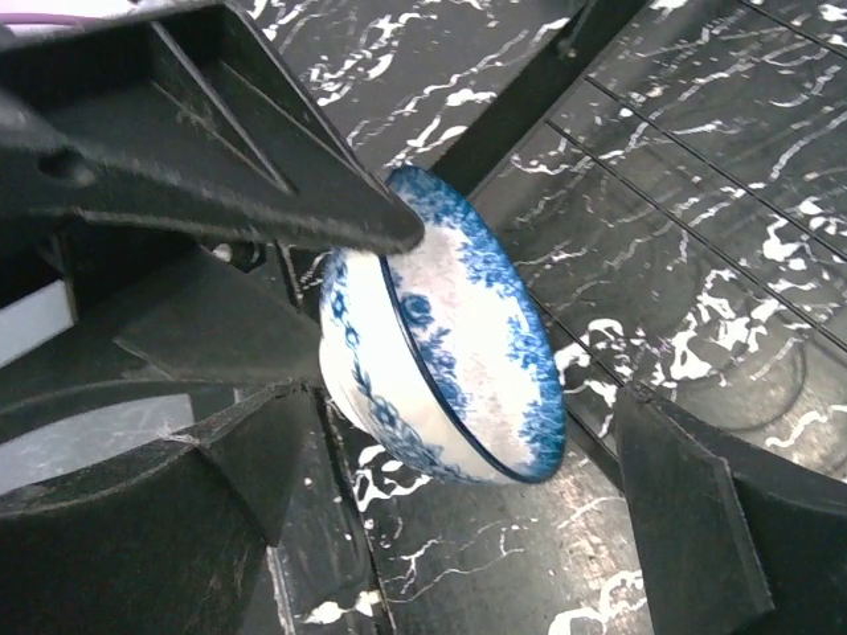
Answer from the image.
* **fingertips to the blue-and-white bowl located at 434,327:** 68 mm
